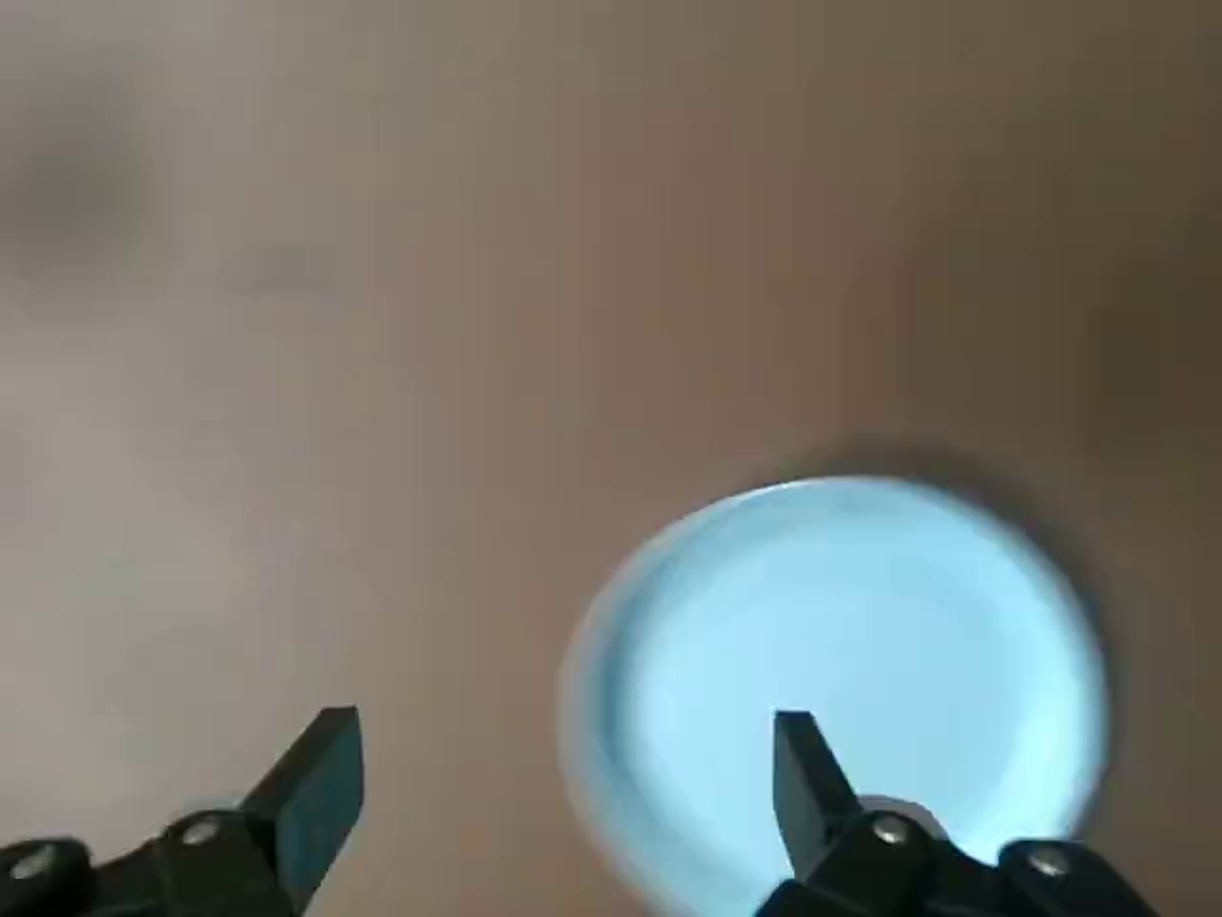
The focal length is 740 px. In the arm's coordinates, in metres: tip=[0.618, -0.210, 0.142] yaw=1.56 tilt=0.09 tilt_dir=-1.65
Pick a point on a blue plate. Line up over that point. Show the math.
Blue plate: pixel (841, 669)
Going straight down, the gripper lands at: (622, 563)
Error right in the picture ≈ 0.084 m
Error up in the picture ≈ -0.040 m
Picture right, in the arm's axes = (cos(yaw), sin(yaw)) = (cos(1.56), sin(1.56)) = (0.011, 1.000)
Picture up, in the arm's axes = (-sin(yaw), cos(yaw)) = (-1.000, 0.011)
Move = error right * picture right + error up * picture up = 0.084 * (0.011, 1.000) + (-0.040) * (-1.000, 0.011) = (0.041, 0.084) m
New position = tip + move = (0.618, -0.210) + (0.041, 0.084) = (0.659, -0.126) m
Distance to move = sqrt(0.041^2 + 0.084^2) = 0.093 m
Lined up to begin with (within 0.02 m)? 0.093 >= 0.02, so no
